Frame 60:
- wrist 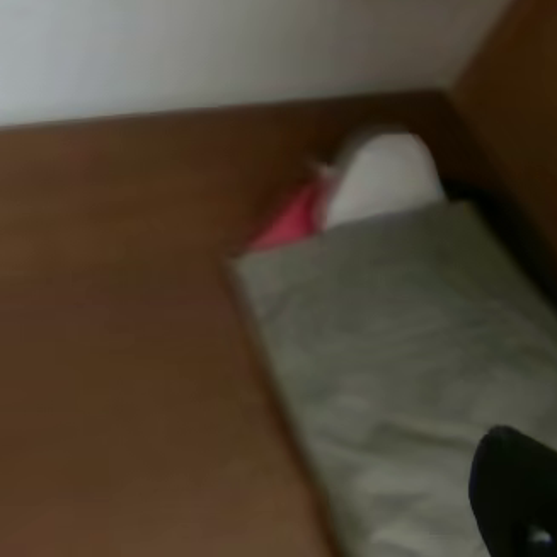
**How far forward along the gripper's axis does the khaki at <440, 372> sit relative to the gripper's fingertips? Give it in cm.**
about 25.9 cm

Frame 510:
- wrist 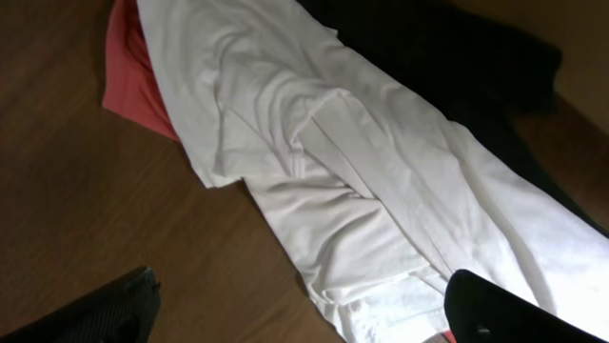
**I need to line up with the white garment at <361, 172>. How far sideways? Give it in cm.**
right: 5.3 cm

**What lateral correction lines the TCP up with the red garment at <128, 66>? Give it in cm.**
left: 16.1 cm

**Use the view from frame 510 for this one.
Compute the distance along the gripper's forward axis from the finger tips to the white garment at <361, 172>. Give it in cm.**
about 17.9 cm

